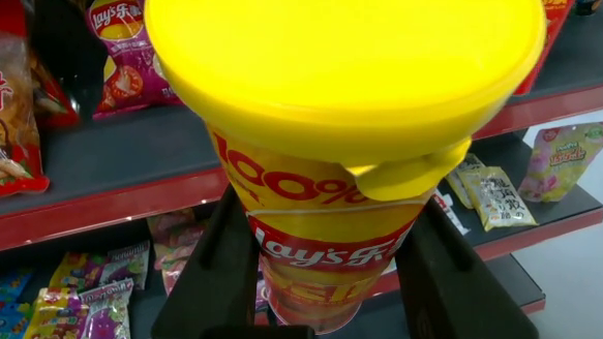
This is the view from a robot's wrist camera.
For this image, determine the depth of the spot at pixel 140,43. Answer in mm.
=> roughly 473 millimeters
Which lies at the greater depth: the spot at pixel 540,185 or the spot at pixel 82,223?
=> the spot at pixel 540,185
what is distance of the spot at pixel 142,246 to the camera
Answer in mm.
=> roughly 819 millimeters
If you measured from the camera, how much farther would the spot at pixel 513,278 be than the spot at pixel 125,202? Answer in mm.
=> roughly 821 millimeters
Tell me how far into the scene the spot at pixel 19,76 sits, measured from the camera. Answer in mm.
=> roughly 436 millimeters
